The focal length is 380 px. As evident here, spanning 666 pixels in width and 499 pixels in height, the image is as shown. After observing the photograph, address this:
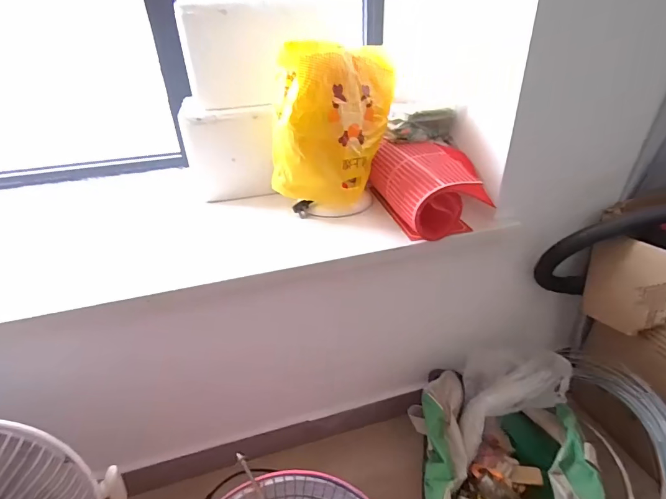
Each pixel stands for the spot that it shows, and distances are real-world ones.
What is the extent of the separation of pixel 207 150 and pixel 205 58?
0.666ft

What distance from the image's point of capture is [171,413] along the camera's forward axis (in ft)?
2.552

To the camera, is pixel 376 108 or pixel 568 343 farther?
pixel 568 343

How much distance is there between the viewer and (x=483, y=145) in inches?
31.15

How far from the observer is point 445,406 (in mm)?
825

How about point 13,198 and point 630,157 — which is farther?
point 13,198

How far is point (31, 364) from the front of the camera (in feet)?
2.114

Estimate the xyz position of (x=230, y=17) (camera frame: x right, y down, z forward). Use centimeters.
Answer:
(-22.3, -50.7, 82.8)

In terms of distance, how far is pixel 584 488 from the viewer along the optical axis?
26.39 inches

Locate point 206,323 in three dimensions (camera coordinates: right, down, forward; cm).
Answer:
(-27.2, 16.0, 81.5)

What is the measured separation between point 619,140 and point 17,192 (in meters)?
1.529

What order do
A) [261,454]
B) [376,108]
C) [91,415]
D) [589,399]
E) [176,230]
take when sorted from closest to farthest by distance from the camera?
[91,415] < [376,108] < [261,454] < [589,399] < [176,230]

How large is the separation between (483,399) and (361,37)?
3.535 feet

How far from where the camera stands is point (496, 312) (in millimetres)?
1006

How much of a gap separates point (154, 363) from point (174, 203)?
0.610 meters

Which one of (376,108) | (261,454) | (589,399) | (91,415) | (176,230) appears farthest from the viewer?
(176,230)

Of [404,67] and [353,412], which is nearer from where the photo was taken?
[353,412]

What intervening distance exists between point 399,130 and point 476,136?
0.555 ft

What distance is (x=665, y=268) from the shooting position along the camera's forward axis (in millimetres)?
689

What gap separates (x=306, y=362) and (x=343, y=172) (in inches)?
19.13

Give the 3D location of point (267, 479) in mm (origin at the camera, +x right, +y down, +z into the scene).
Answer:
(-99, 348, 573)

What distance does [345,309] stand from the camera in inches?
39.04

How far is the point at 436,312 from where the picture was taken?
1006 millimetres
